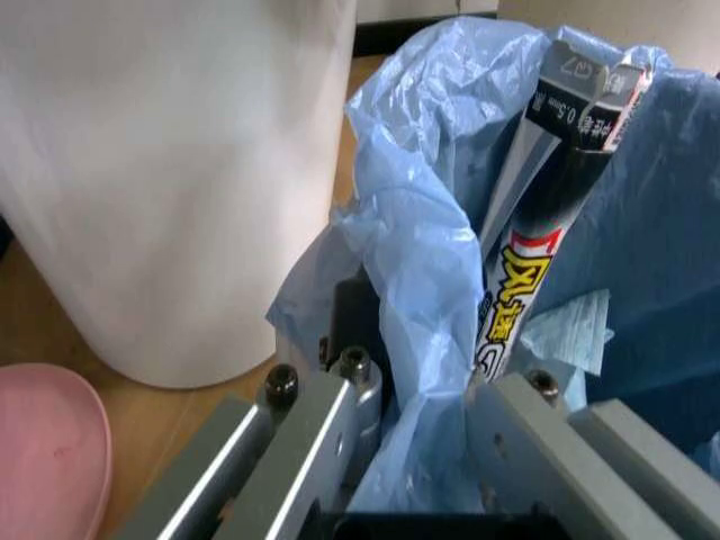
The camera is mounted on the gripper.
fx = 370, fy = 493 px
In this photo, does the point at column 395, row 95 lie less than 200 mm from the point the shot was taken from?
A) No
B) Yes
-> B
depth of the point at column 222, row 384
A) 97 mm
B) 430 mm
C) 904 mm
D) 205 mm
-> B
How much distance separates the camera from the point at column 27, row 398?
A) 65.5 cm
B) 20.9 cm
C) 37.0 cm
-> C
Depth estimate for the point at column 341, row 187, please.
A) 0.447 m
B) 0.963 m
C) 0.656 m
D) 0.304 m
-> C
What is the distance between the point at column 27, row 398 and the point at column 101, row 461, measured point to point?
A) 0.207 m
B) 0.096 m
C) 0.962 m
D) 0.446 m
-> B
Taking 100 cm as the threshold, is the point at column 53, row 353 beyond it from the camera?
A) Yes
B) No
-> B
